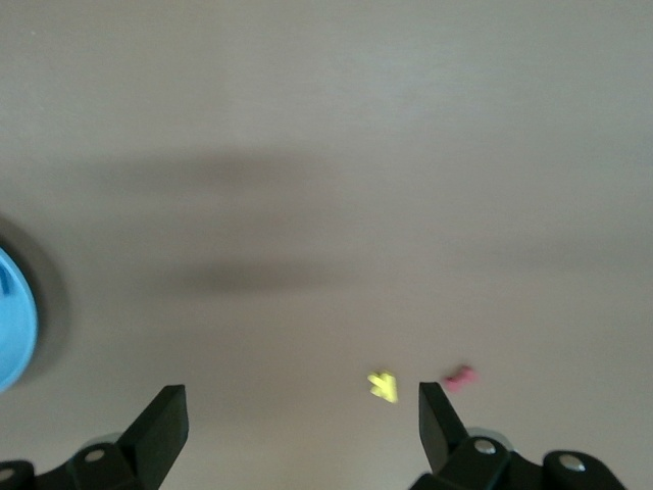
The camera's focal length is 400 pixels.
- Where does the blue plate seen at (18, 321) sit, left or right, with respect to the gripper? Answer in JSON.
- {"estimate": "left"}
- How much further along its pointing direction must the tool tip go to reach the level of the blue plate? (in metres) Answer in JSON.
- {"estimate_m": 0.208}
